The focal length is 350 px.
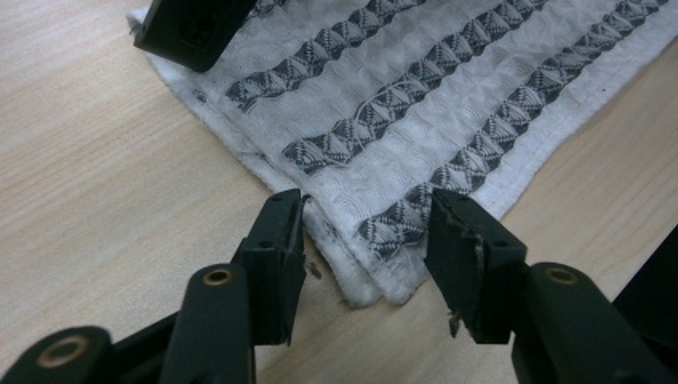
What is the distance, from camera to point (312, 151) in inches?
4.50

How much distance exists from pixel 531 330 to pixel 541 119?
94mm

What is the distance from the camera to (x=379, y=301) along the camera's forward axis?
105mm

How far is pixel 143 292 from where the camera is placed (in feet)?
0.34

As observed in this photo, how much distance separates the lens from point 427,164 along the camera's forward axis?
11.6 centimetres

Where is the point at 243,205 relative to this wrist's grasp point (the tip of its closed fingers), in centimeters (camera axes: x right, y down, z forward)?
(-4.1, -0.3, 0.1)

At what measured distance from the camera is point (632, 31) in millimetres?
152

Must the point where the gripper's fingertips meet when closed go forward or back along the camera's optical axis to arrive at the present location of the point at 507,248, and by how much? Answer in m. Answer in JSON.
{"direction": "back", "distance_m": 0.048}

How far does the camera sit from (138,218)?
0.362 feet

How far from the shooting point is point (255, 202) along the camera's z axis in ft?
0.38

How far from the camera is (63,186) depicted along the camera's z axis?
11.3 centimetres

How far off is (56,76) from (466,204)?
0.15 m

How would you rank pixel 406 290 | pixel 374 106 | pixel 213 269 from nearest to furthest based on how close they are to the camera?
pixel 213 269, pixel 406 290, pixel 374 106

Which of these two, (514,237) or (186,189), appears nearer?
(514,237)

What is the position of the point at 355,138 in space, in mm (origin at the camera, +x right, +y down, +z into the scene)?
(6, -18, 119)

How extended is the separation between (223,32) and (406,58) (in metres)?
0.07

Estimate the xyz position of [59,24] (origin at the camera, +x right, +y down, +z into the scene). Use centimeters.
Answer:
(-11.1, -6.7, 13.8)

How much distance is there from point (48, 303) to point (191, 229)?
0.04m

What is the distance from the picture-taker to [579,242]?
117 millimetres

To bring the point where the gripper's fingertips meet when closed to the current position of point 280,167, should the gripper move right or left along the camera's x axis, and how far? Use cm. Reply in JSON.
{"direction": "left", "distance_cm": 2.8}

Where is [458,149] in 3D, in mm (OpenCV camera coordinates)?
(41, -15, 120)

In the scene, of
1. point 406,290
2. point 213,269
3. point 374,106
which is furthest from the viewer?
point 374,106

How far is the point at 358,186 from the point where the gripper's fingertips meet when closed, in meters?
0.01

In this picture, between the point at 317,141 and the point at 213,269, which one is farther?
the point at 317,141

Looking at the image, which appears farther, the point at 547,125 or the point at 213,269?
the point at 547,125

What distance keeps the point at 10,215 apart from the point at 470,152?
0.493ft

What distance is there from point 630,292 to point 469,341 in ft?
0.19
